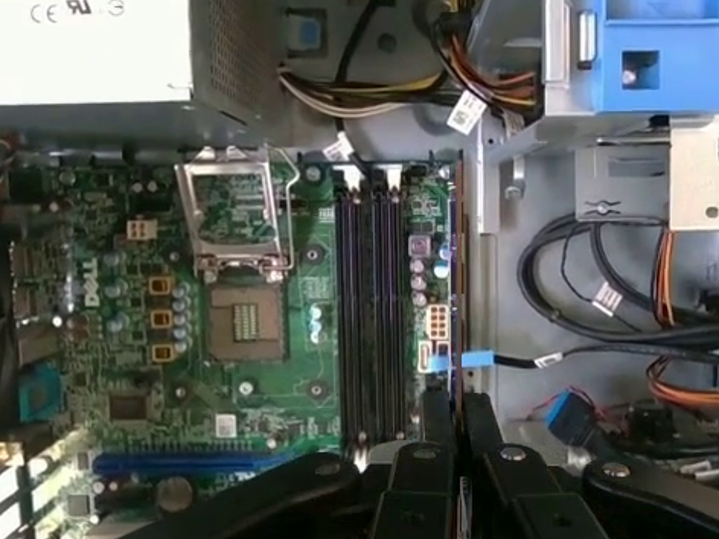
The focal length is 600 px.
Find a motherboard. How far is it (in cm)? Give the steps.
Location: (201, 373)
Edges: (29, 366), (428, 360)
Apparent size = sqrt((428 - 29)**2 + (366 - 360)**2) = 399 px
Real size ~ 21.2 cm
Depth = focal length * real size / apparent size = 600 * 21.2 / 399 = 31.9 cm
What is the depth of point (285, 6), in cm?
32.2
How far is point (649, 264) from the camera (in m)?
0.338
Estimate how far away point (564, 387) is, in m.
0.347
